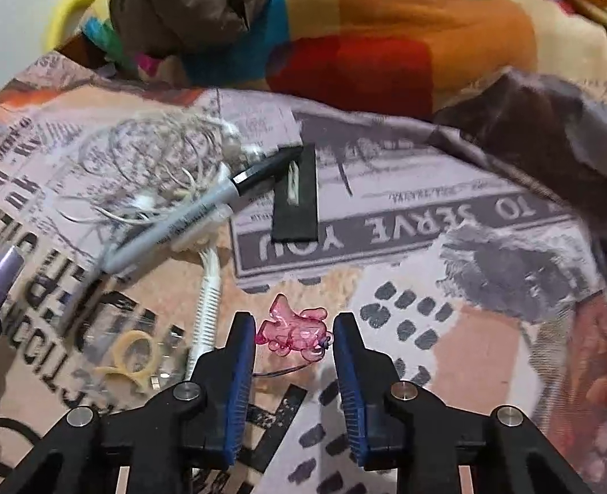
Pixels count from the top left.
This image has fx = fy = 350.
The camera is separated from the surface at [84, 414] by 6.1 centimeters.
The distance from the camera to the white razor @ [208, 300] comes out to 16.5 centimeters.
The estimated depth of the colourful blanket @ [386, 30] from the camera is 27.2 centimeters.
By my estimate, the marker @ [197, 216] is 18.5 centimeters from the camera.
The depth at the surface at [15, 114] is 33.8 centimeters.
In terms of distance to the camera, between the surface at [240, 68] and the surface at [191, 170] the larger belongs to the surface at [240, 68].
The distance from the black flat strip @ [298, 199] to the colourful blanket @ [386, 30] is 20.2 centimeters.
